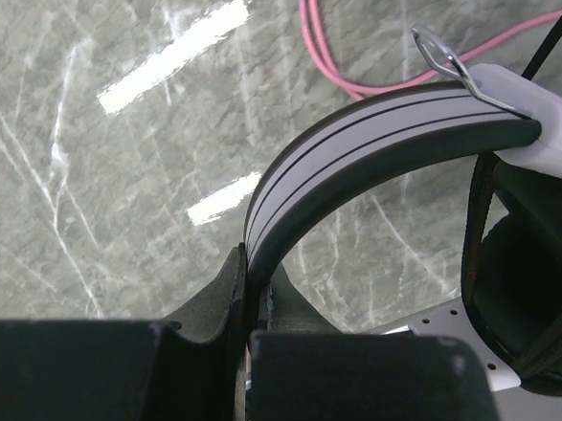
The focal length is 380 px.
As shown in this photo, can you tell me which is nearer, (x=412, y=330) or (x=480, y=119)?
(x=480, y=119)

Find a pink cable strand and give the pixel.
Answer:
(326,54)

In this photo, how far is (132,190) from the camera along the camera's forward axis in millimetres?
291

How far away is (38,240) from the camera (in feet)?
1.043

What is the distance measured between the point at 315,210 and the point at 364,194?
0.628 ft

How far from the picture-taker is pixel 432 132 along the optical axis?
3.73 inches

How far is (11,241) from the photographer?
0.320 metres

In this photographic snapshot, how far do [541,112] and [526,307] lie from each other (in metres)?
0.114

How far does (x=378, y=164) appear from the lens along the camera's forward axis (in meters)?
0.094

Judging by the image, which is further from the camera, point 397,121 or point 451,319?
point 451,319

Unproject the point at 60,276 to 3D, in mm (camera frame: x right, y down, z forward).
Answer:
(-200, 60, 334)

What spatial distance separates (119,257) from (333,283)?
18.5 cm

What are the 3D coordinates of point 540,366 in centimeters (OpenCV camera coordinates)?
(11.5, 6.9, 16.5)

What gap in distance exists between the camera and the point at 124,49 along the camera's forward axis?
245mm

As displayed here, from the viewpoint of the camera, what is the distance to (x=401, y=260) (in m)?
0.304

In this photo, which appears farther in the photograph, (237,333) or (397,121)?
(397,121)

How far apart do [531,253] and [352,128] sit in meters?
0.114

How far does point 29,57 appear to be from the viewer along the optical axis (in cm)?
25.1
